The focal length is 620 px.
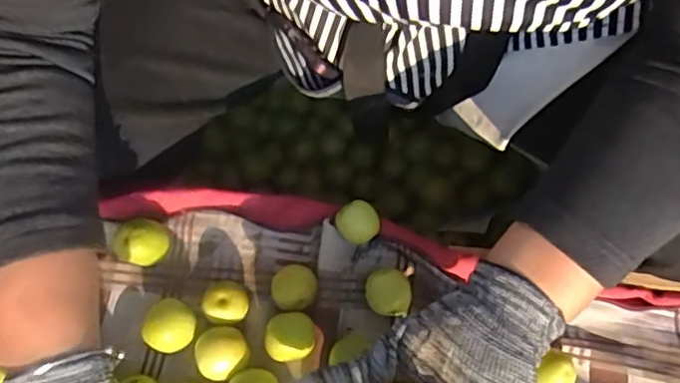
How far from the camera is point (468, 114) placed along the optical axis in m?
0.52

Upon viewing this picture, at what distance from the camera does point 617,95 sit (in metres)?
0.35

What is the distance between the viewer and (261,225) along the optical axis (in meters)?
0.46

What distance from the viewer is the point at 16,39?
0.31m

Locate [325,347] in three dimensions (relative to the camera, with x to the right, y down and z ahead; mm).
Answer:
(-10, 105, 419)

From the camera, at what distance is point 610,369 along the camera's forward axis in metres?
0.42

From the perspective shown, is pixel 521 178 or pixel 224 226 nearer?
pixel 224 226

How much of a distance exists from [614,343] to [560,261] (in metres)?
0.13

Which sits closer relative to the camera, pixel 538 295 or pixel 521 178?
pixel 538 295

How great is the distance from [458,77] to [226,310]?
0.25 meters

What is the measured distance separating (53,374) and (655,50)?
347 mm

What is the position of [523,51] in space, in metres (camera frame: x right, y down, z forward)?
(0.133, -0.101, 0.450)

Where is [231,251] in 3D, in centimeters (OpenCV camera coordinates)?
(-7.8, 4.4, 45.2)

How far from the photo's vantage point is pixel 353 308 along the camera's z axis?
0.44 metres

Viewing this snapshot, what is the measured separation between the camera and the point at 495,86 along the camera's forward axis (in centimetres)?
47.7

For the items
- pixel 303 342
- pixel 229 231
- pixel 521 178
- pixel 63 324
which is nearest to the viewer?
pixel 63 324

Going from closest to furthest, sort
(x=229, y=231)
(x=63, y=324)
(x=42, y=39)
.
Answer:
(x=63, y=324), (x=42, y=39), (x=229, y=231)

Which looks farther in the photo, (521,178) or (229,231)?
(521,178)

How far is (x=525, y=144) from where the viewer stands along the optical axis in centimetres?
46.7

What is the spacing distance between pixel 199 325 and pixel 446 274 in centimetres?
17.1

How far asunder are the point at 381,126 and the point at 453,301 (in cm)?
34.0

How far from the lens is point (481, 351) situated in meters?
0.33

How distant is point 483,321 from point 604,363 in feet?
0.45
